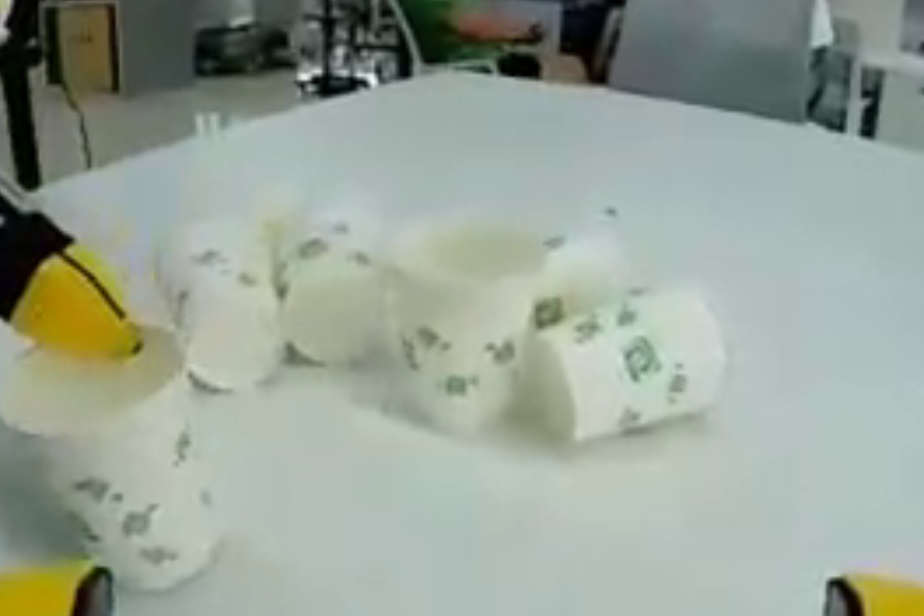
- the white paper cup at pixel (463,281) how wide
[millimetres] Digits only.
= 62
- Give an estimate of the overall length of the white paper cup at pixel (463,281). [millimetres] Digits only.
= 101
